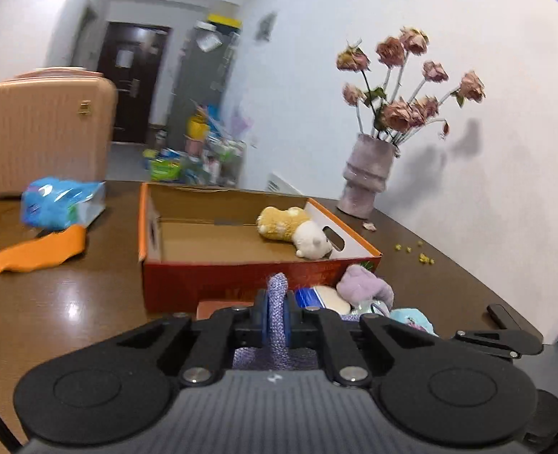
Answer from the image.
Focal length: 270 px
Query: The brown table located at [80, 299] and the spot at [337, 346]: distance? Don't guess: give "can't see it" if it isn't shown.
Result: Roughly 1.0 ft.
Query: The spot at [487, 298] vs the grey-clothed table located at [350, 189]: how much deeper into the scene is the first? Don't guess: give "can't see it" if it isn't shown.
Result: can't see it
